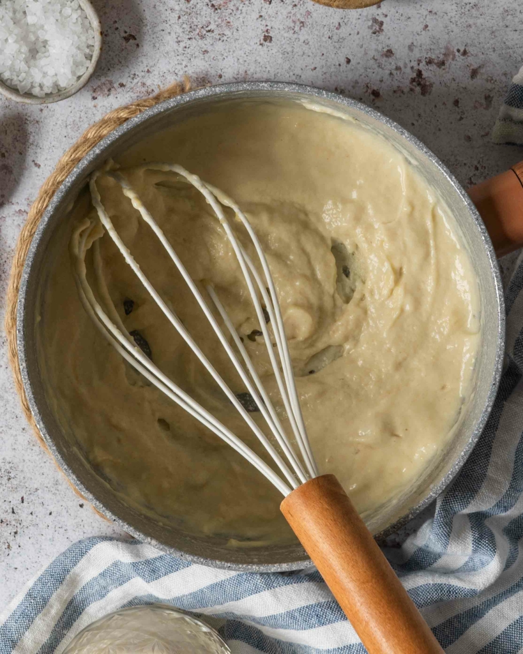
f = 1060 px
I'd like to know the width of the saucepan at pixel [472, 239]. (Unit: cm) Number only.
19.4
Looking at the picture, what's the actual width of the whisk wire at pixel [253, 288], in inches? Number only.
2.5
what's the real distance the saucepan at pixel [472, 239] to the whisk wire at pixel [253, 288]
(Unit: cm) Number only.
9.4
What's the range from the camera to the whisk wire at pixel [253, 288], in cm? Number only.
43.2
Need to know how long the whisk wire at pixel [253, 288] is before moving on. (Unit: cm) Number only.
15.0
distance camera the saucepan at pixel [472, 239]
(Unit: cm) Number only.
44.3
